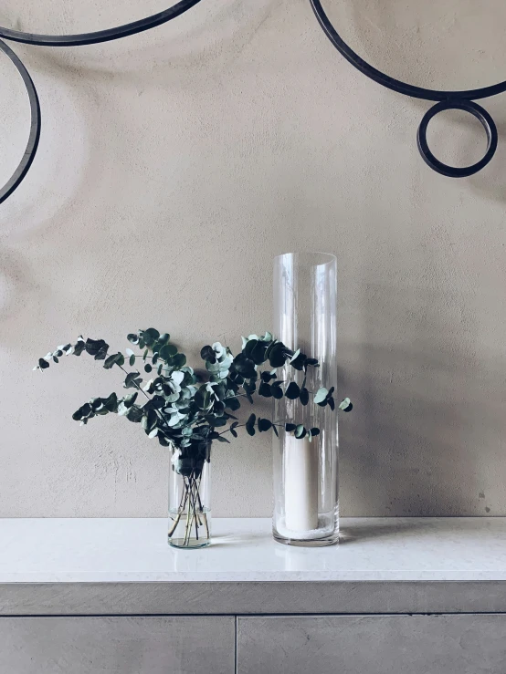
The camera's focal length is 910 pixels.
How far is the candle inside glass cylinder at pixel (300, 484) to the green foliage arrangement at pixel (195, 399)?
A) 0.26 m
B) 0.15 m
A
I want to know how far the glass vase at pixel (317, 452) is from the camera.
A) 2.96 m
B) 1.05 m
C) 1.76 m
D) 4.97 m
C
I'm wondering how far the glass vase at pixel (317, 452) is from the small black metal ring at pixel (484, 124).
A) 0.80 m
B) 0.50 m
A
